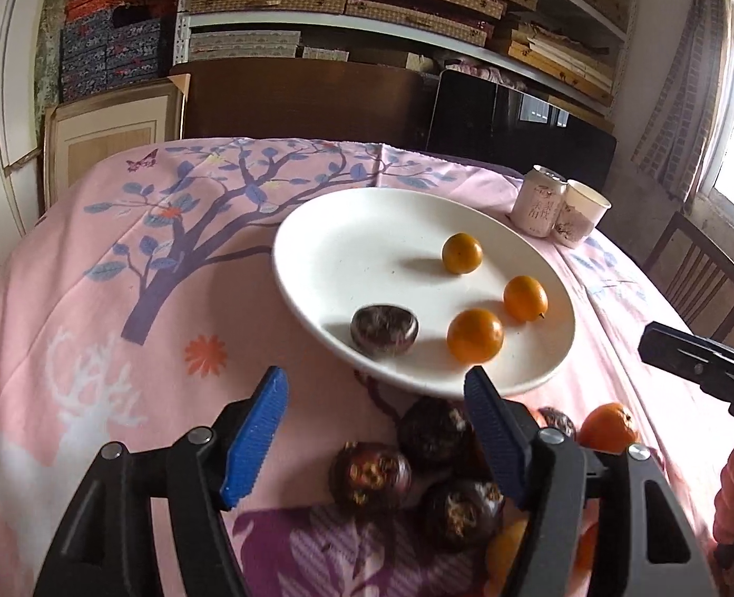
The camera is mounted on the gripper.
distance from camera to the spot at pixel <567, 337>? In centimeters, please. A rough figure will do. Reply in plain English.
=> Looking through the camera, the spot at pixel <567, 337> is about 21 centimetres away.
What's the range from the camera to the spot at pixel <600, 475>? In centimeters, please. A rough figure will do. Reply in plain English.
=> The spot at pixel <600, 475> has a depth from the camera of 6 centimetres.
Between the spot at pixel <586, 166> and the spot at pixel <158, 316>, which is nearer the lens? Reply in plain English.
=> Between the spot at pixel <158, 316> and the spot at pixel <586, 166>, the one that comes first in depth is the spot at pixel <158, 316>.
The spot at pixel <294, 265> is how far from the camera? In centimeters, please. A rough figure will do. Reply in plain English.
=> In this image, the depth of the spot at pixel <294, 265> is roughly 23 centimetres.
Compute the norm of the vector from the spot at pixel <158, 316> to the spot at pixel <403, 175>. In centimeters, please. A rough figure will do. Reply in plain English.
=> The segment joining the spot at pixel <158, 316> and the spot at pixel <403, 175> has a length of 38 centimetres.
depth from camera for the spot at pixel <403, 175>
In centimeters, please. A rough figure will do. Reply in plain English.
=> In camera coordinates, the spot at pixel <403, 175> has a depth of 46 centimetres.
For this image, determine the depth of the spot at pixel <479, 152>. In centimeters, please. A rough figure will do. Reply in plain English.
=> The distance between the lens and the spot at pixel <479, 152> is 107 centimetres.
